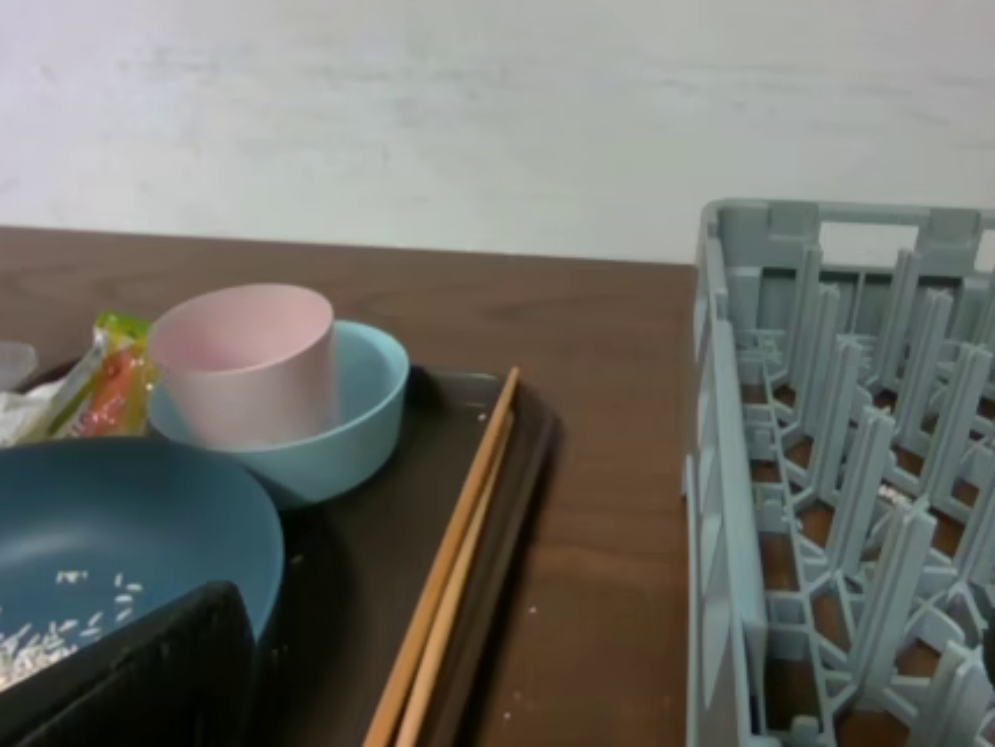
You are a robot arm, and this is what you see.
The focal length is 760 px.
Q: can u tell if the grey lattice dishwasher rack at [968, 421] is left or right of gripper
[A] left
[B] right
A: [B]
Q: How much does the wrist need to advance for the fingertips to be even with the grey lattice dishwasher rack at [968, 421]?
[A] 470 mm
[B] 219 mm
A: [B]
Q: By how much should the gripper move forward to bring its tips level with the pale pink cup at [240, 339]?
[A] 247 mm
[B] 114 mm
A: [A]
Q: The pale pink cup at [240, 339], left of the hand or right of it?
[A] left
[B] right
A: [A]
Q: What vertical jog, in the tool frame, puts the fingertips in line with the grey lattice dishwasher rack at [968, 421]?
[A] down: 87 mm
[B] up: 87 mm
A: [A]
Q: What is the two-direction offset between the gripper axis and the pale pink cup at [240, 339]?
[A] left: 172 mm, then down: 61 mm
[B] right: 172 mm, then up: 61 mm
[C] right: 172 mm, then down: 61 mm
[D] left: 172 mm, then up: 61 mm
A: [A]
